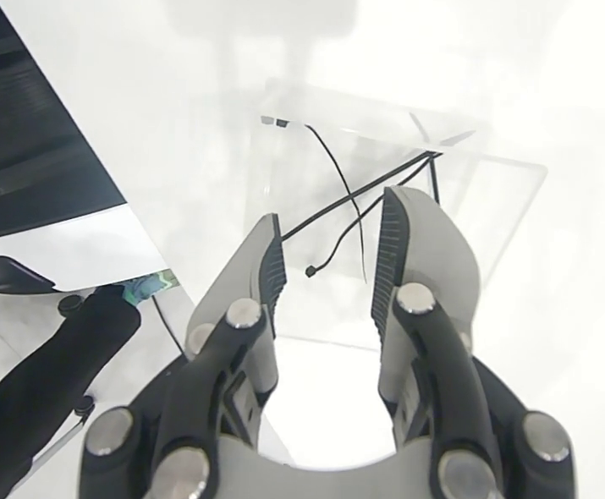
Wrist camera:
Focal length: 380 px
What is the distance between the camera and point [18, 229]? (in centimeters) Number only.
58.2
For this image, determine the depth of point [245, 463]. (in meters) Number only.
0.065
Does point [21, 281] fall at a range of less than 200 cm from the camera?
yep
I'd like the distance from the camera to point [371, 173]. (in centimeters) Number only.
16.1
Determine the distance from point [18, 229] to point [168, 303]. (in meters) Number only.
0.578
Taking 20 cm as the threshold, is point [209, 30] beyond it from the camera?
nope
